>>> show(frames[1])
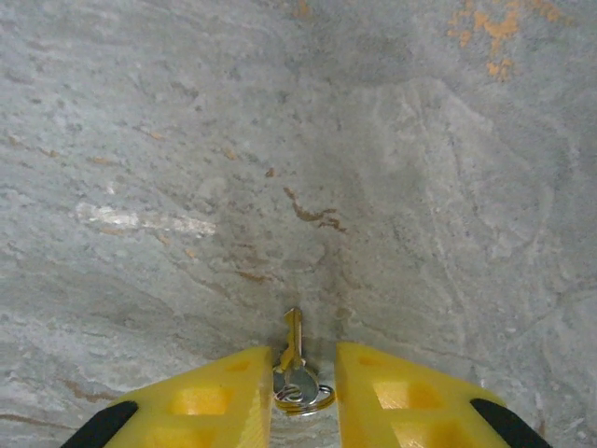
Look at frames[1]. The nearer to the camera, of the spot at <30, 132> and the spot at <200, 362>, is the spot at <30, 132>.
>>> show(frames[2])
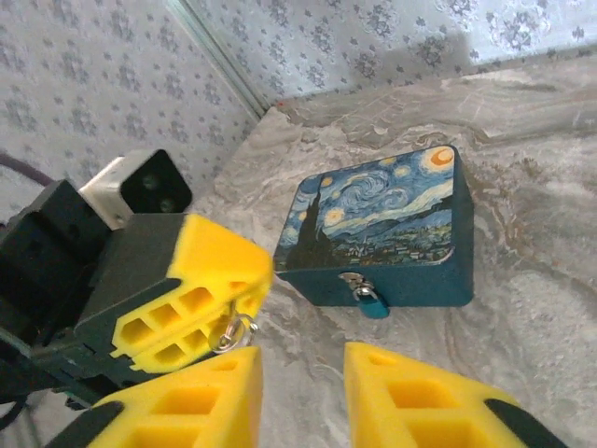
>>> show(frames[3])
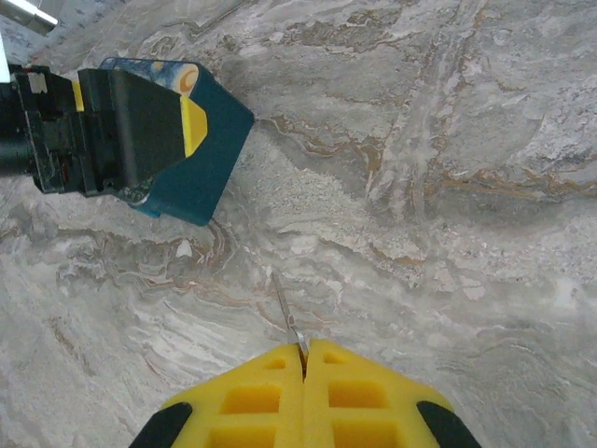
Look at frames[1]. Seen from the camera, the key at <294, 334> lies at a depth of 9.1 cm.
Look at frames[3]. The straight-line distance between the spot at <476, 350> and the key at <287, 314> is 12.9 cm.
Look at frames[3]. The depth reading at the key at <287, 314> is 27.4 cm.
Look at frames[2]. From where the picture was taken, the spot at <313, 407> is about 32.6 cm away.
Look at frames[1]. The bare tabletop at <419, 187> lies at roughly 7.6 cm from the camera.
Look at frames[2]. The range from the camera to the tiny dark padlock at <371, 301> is 33.1 cm.
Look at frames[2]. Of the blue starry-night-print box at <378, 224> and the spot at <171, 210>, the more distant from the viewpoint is the blue starry-night-print box at <378, 224>.
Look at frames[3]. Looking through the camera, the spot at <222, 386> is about 7.0 cm away.
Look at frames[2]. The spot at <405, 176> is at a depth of 33.5 cm.
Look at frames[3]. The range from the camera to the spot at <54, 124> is 16.2 cm.
